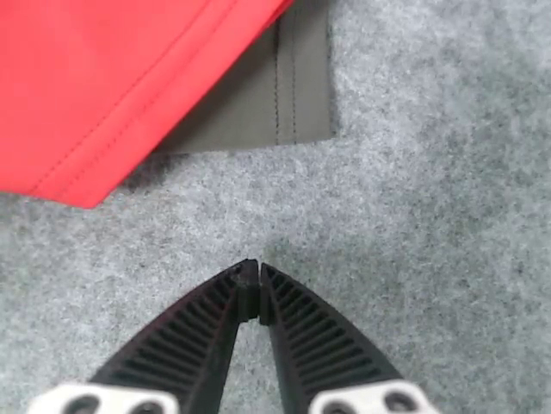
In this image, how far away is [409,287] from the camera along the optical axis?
0.135 meters

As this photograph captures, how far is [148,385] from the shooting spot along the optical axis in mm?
77

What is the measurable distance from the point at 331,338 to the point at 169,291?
0.224 ft

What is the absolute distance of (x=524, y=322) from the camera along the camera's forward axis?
0.134m

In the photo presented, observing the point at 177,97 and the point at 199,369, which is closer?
the point at 199,369

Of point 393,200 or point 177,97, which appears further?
point 393,200

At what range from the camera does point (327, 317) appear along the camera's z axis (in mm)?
98

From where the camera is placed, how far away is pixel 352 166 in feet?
0.460

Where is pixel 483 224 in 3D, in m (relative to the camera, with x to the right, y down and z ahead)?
(0.070, 0.006, 0.137)

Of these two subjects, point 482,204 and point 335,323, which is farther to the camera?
point 482,204

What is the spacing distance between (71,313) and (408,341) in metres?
0.117

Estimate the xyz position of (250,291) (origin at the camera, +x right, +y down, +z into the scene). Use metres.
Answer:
(-0.010, 0.024, 0.110)

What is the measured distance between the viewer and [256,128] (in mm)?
142

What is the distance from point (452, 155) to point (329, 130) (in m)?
0.045

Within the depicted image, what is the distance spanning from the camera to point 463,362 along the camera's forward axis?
0.132 meters

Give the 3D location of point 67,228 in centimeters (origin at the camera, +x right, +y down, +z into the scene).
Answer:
(-7.7, 0.7, 13.9)

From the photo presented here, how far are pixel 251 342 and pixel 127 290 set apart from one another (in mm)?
47

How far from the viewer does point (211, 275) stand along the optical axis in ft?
0.448

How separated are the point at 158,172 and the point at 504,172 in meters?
0.124

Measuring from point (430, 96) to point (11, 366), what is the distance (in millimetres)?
177

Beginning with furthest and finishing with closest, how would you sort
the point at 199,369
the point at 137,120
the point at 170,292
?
the point at 170,292
the point at 137,120
the point at 199,369

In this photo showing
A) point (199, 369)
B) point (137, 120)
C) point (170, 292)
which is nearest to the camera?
point (199, 369)

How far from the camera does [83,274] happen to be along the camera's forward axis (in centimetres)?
13.7
